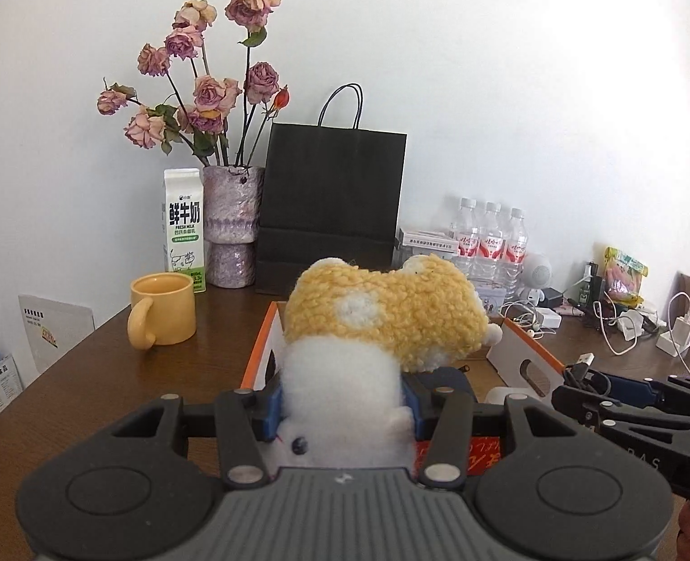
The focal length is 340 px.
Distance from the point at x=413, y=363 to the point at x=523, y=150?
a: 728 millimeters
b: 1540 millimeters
a
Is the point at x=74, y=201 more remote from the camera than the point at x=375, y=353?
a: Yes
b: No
a
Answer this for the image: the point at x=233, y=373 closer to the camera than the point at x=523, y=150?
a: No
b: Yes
b
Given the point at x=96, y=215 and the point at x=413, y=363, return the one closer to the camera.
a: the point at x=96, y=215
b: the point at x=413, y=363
b
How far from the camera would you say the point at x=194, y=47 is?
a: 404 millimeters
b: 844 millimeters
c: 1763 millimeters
a
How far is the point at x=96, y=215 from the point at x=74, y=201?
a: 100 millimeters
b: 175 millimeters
a
